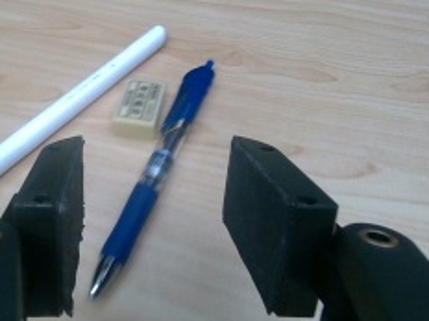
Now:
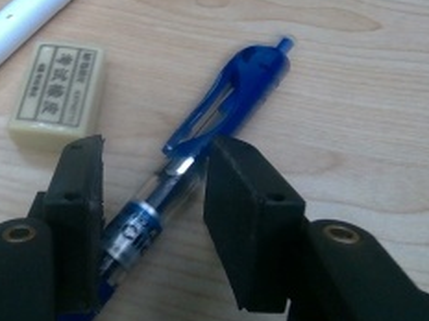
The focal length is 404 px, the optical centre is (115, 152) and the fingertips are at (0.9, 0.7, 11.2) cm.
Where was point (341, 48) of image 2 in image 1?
[309, 91]
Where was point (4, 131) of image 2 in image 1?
[106, 126]
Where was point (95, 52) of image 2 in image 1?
[160, 85]
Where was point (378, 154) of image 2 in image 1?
[324, 147]
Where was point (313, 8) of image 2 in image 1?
[294, 68]
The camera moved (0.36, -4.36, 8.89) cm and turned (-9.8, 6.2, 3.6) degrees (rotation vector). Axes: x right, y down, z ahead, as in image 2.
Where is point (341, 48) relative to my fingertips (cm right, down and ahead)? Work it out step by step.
In image 1: (309, 91)
Lens distortion: small
With the camera's turn undone = (309, 91) rotated by (9.8, -6.2, -3.6) degrees = (258, 11)
Shift in x = 258 − 341 = -83 px
Pixels from centre = 258 − 115 = 143 px
Depth = (focal length × move right − pixels from centre × move ahead) / shift = (404 × 0.36 − 143 × 8.89) / (-83) = (145.44 − 1271.27) / (-83) = -1125.83 / (-83) = 13.6 cm
Right of the camera = (x − centre x) × depth / focal length = (341 − 115) × 13.6 / 404 = 7.6 cm
Down from the camera = (y − centre y) × depth / focal length = (48 − 152) × 13.6 / 404 = -3.5 cm
Offset = (right, down, depth) − fingertips = (7.6, -3.5, 13.6) − (0.9, 0.7, 11.2) = (6.7, -4.2, 2.4) cm
Between the fingers? no
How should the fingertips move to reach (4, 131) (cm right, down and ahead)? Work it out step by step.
In image 1: (106, 126)
Lens distortion: small
With the camera's turn undone = (106, 126) rotated by (9.8, -6.2, -3.6) degrees = (57, 57)
Shift in y = 57 − 131 = -74 px
Pixels from centre = 57 − 152 = -95 px
Depth = (focal length × move down − pixels from centre × move ahead) / shift = (404 × (-4.36) − (-95) × 8.89) / (-74) = (-1761.44 − (-844.55)) / (-74) = -916.89 / (-74) = 12.4 cm
Right of the camera = (x − centre x) × depth / focal length = (4 − 115) × 12.4 / 404 = -3.4 cm
Down from the camera = (y − centre y) × depth / focal length = (131 − 152) × 12.4 / 404 = -0.6 cm
Offset = (right, down, depth) − fingertips = (-3.4, -0.6, 12.4) − (0.9, 0.7, 11.2) = (-4.3, -1.3, 1.2) cm
Between the fingers? no
